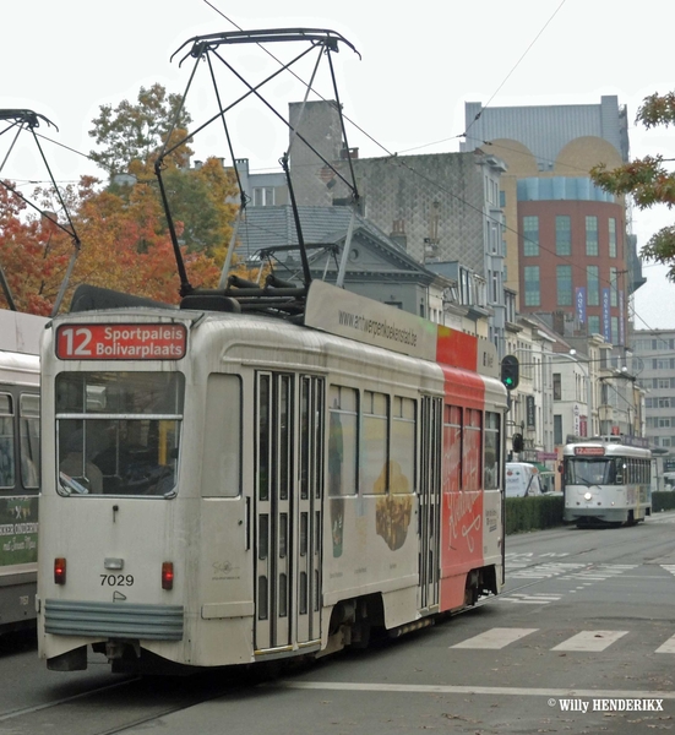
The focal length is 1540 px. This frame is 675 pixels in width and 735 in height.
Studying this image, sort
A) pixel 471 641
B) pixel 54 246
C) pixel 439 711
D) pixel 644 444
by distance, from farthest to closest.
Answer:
pixel 644 444 → pixel 54 246 → pixel 471 641 → pixel 439 711

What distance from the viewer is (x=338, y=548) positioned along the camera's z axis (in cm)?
1198

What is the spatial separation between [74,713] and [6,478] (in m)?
3.78

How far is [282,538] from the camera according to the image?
11000mm

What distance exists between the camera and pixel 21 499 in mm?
13586

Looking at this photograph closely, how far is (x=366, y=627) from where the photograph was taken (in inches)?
520

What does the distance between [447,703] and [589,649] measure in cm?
369

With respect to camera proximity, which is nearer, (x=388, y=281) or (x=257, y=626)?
(x=257, y=626)

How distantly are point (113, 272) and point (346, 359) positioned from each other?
2603 cm

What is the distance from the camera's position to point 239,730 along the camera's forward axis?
9.33 metres

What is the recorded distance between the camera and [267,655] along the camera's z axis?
10.7 metres

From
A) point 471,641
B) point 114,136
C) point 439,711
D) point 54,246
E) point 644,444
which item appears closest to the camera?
point 439,711

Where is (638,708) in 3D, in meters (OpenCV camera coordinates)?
(2.03, 2.30, 10.38)

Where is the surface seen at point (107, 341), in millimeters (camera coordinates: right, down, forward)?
(-1598, -183, 10711)

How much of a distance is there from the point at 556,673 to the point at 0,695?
14.1 feet

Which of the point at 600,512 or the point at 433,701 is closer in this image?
the point at 433,701

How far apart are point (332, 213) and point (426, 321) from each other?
2138 inches

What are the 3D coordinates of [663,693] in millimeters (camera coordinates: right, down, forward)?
(2323, 2327, 11000)

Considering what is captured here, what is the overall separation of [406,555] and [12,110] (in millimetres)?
7377

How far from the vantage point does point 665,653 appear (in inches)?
538

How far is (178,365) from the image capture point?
10547 mm

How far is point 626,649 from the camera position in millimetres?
13953

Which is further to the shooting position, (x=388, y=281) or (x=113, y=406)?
(x=388, y=281)
